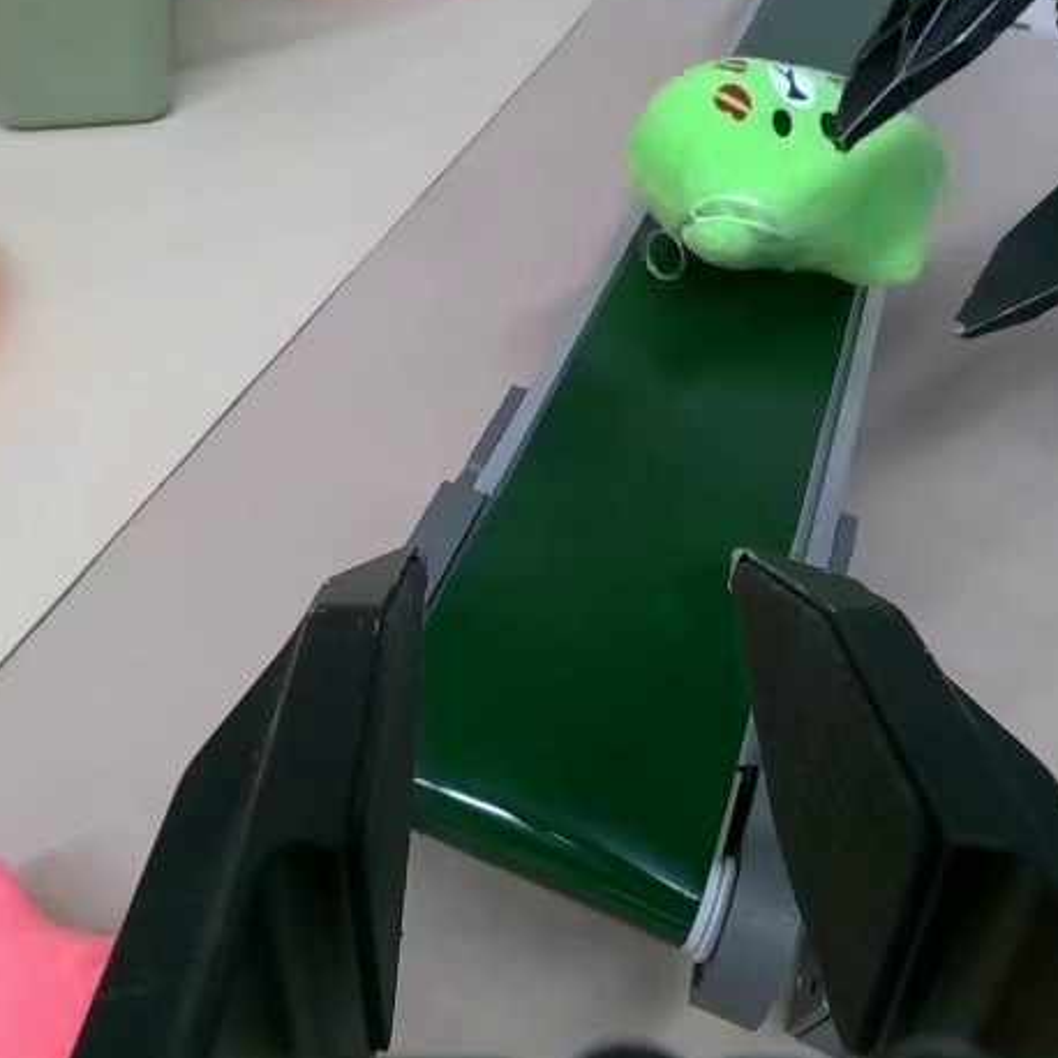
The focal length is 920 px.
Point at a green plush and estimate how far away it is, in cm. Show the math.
Location: (742, 179)
Endpoints: (628, 163), (944, 178)
Span in the image = √((944 - 628)² + (178 - 163)²) = 316 px
Physical span ≈ 10.3 cm
Distance from the camera = focal length · physical span / span in the image = 920 · 10.3 / 316 = 30.0 cm
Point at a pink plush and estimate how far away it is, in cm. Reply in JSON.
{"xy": [3, 999], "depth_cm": 17.7}
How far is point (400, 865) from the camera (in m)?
0.075
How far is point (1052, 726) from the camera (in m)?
0.278
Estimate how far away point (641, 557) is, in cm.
23.6
